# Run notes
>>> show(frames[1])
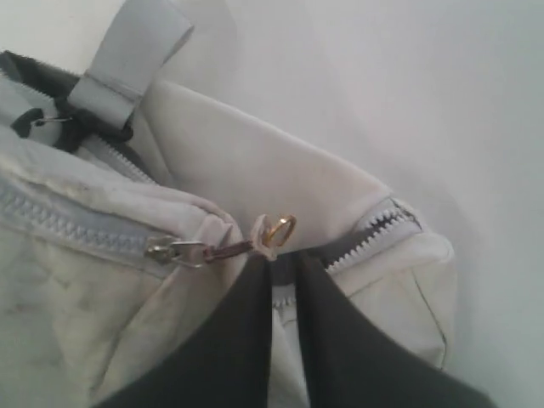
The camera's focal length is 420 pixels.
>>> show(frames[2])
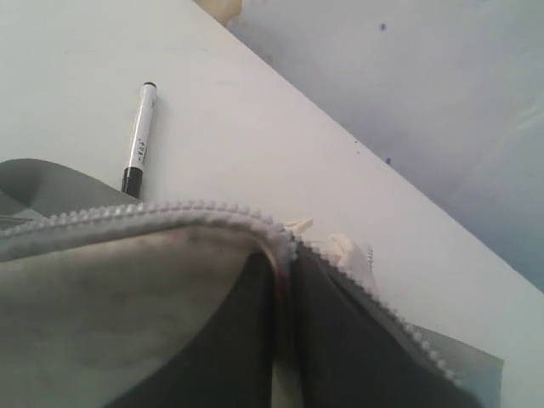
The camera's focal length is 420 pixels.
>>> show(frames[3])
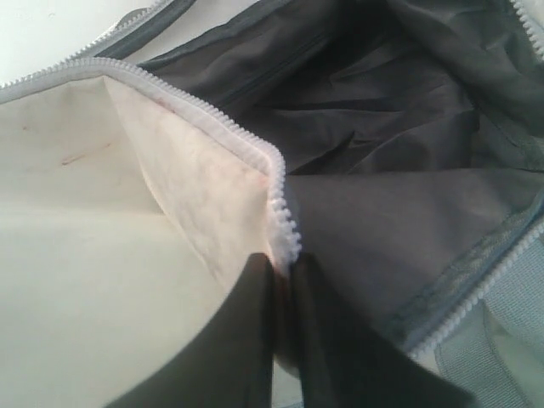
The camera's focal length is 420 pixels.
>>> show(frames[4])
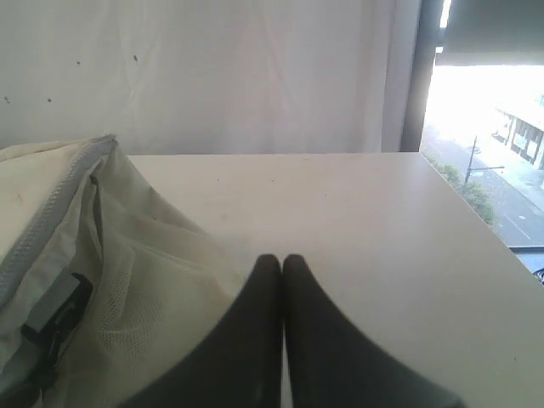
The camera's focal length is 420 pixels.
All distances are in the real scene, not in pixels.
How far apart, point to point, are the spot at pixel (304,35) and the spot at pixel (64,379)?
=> 24.4 in
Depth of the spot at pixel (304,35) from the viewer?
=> 28.5 in
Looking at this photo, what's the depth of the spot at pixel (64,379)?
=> 11.2 in
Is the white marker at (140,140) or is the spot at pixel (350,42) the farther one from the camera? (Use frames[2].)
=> The spot at pixel (350,42)
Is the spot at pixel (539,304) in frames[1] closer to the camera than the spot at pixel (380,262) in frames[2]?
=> Yes
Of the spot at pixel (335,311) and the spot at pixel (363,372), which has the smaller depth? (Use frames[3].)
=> The spot at pixel (363,372)
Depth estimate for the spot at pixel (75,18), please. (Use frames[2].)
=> 17.1 in
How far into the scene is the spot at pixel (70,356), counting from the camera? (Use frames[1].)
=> 5.4 in
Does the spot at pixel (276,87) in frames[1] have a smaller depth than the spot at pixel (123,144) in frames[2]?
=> Yes
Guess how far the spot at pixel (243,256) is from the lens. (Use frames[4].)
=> 18.6 in
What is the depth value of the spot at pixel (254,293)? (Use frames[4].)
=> 3.7 in
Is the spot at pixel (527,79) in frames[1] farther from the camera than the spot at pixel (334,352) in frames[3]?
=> Yes
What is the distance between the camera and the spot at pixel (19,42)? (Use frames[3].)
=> 16.7 in
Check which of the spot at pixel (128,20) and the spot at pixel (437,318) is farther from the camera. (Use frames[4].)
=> The spot at pixel (128,20)
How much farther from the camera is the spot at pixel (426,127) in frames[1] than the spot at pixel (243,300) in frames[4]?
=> 5.0 in
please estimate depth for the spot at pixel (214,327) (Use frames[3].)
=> 3.2 in
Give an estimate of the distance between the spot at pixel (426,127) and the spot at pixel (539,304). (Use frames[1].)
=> 3.8 in
